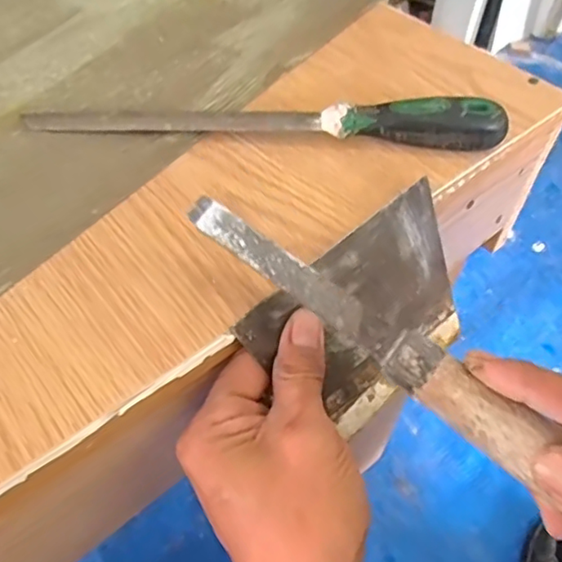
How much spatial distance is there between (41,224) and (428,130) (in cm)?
23.4

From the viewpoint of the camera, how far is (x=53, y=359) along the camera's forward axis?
0.871 ft

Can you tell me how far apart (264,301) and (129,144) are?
149mm

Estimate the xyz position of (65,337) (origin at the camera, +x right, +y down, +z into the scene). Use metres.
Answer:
(-0.100, 0.026, 0.274)

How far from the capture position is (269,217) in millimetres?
331

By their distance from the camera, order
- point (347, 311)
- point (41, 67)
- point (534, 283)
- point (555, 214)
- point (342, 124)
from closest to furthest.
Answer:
point (347, 311)
point (342, 124)
point (41, 67)
point (534, 283)
point (555, 214)

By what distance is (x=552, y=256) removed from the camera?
120.1 cm

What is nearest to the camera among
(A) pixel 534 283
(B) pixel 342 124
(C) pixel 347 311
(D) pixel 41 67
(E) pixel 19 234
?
(C) pixel 347 311

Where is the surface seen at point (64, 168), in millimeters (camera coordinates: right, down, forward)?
(-129, -67, 349)

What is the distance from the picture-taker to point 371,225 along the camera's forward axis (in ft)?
1.067

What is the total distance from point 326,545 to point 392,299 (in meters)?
0.145

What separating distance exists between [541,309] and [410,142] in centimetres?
82.6

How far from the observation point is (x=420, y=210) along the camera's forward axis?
344 mm

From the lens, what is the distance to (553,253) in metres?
1.206

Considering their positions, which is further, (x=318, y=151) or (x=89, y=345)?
(x=318, y=151)

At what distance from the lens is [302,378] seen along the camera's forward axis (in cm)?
27.6

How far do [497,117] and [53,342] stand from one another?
289 mm

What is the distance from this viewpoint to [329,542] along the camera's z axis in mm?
240

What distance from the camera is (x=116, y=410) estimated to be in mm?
253

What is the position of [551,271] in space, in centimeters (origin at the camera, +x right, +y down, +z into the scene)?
(53.8, -1.9, 116.6)

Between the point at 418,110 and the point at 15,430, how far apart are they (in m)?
0.284

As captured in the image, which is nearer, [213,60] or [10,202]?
[10,202]

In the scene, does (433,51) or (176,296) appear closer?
(176,296)
